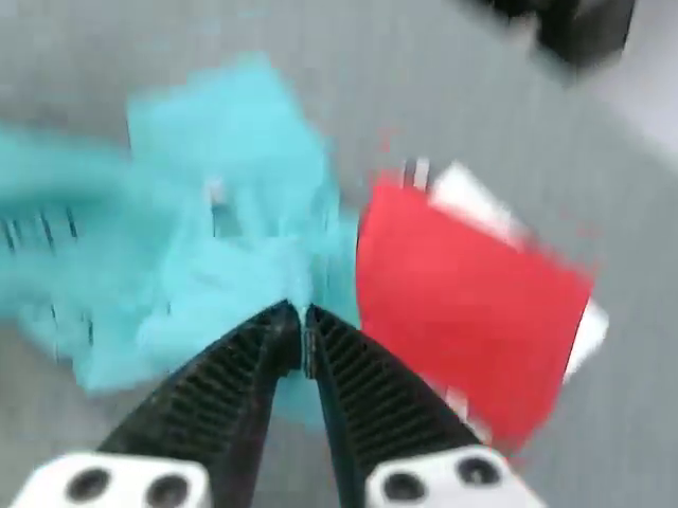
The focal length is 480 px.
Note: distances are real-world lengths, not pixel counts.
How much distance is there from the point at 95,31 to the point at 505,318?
33.2 cm

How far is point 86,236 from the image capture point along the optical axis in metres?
0.258

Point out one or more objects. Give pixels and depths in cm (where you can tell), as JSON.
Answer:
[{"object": "red shirt", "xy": [465, 287], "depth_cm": 30.7}, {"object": "teal shirt", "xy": [212, 242]}, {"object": "folded white shirt", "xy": [477, 206], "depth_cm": 38.8}]

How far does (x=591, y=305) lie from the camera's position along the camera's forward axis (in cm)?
41.3

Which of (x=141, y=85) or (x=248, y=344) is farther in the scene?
(x=141, y=85)

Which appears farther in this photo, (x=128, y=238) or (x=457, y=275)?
(x=457, y=275)

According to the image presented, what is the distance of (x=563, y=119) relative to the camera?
42.7 centimetres

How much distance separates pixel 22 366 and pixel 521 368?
302 millimetres

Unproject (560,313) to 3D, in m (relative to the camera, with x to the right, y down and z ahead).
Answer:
(0.151, 0.044, 0.320)

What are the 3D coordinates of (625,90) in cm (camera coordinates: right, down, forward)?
(55.6, -29.9, 91.6)

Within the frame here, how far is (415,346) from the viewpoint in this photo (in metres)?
0.294

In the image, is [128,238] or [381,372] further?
[128,238]

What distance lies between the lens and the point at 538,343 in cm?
31.0

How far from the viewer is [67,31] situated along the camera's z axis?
320mm

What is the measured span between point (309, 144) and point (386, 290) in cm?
11.1

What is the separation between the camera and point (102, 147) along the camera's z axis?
31.5 cm

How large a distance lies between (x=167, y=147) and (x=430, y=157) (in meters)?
0.199

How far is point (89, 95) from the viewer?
318 mm
